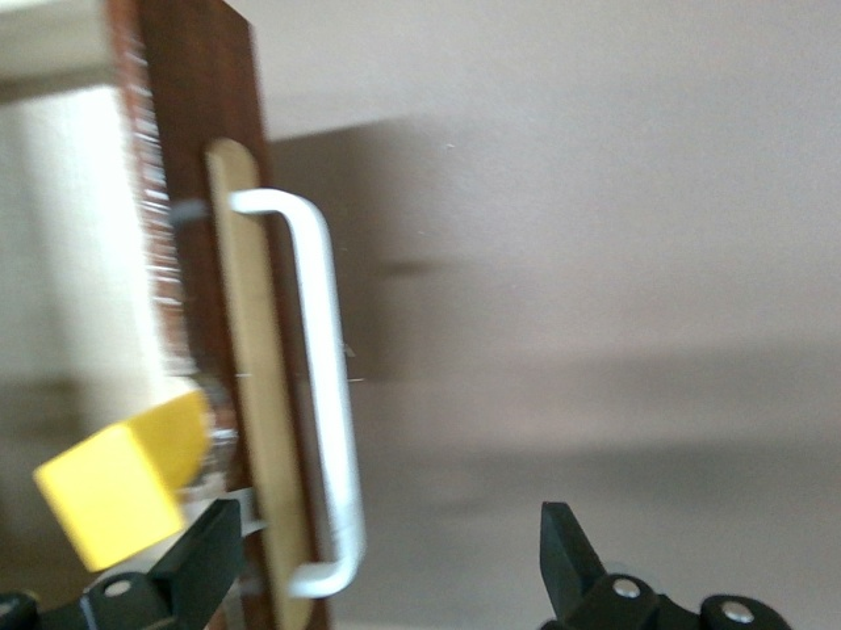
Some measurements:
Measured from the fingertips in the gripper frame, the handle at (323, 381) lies 3 cm to the left, 3 cm up and 5 cm forward.
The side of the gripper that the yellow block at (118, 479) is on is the left.
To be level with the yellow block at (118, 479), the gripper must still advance 3 cm.
